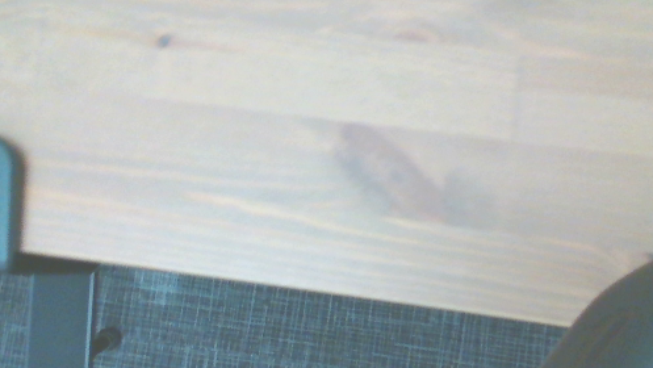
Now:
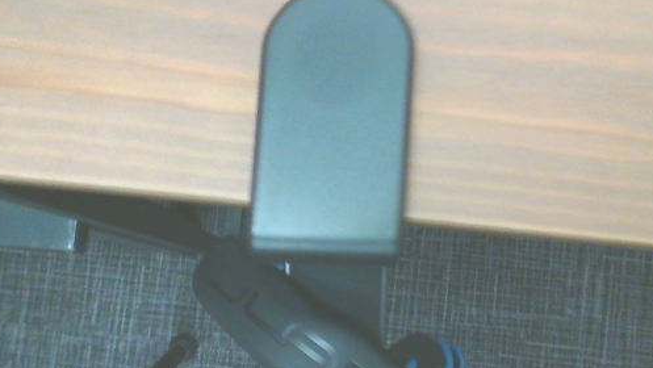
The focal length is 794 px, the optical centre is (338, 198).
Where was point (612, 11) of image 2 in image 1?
[128, 146]
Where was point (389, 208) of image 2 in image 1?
[3, 245]
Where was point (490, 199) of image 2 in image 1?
[64, 242]
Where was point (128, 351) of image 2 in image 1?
hidden
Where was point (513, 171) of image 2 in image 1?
[76, 228]
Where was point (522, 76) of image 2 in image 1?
[82, 179]
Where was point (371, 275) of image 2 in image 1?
[80, 281]
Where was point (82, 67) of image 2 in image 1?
out of view
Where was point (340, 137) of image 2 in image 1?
out of view
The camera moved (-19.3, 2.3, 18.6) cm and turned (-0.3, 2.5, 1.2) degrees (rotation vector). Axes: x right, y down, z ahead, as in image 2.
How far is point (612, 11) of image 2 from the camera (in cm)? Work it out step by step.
Same point in image 1: (128, 146)
Lens distortion: small
Without the rotation = (128, 146) rotated by (0.3, -2.5, -1.2) degrees = (89, 146)
Disparity in x = 89 − 612 = -523 px
Pixels from centre = 89 − 338 = -249 px
Depth = (focal length × move right − pixels from centre × move ahead) ÷ disparity = (794 × (-19.3) − (-249) × 18.6) ÷ (-523) = (-15324.2 − (-4631.4)) ÷ (-523) = -10692.8 ÷ (-523) = 20.4 cm
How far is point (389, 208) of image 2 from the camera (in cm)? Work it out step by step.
Same point in image 1: (3, 245)
Lens distortion: small
Without the rotation = (3, 245) rotated by (0.3, -2.5, -1.2) degrees = (-37, 249)
Disparity in x = -37 − 389 = -426 px
Pixels from centre = -37 − 338 = -375 px
Depth = (focal length × move right − pixels from centre × move ahead) ÷ disparity = (794 × (-19.3) − (-375) × 18.6) ÷ (-426) = (-15324.2 − (-6975)) ÷ (-426) = -8349.2 ÷ (-426) = 19.6 cm
